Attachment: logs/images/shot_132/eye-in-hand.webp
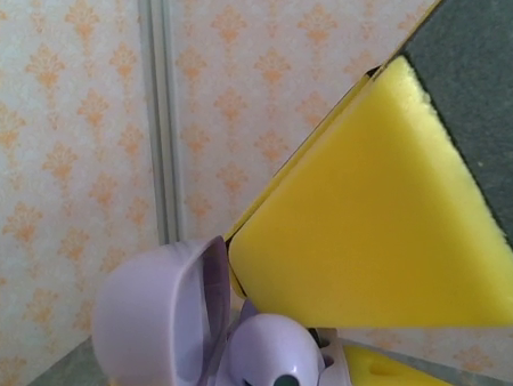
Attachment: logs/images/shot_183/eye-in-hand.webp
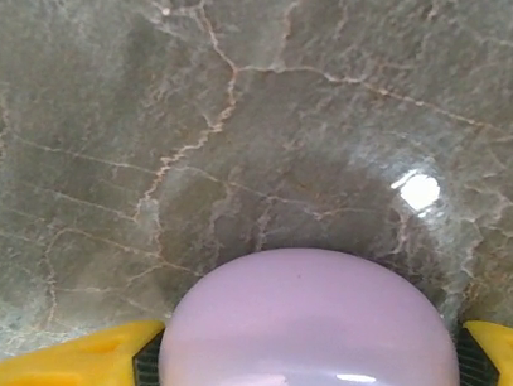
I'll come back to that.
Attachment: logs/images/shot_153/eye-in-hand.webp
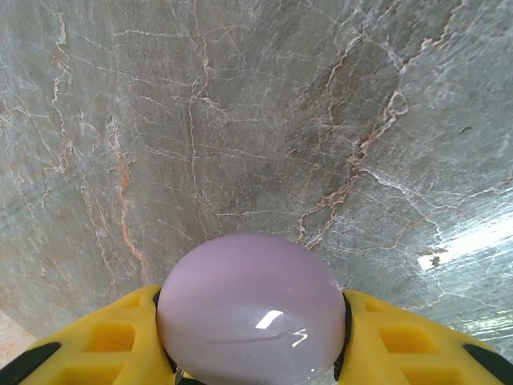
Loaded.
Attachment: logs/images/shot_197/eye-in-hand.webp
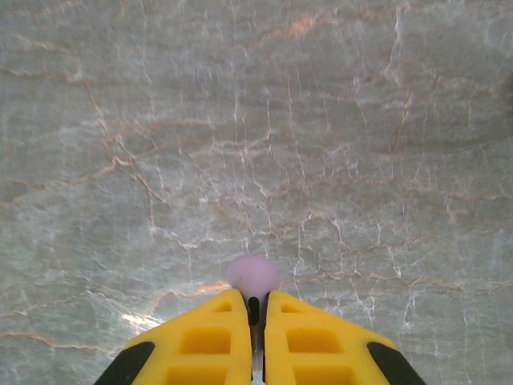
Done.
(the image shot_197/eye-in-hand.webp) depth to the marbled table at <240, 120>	20.5 cm
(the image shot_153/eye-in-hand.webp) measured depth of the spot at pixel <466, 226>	10.0 cm
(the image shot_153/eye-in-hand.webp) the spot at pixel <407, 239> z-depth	11.2 cm
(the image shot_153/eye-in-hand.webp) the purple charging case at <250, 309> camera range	7.0 cm
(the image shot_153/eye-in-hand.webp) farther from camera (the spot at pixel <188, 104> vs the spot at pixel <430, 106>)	the spot at pixel <188, 104>
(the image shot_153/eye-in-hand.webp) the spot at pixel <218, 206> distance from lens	14.4 cm
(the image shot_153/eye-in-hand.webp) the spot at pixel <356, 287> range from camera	13.6 cm
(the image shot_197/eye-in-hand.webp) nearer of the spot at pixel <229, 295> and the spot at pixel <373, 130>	the spot at pixel <229, 295>
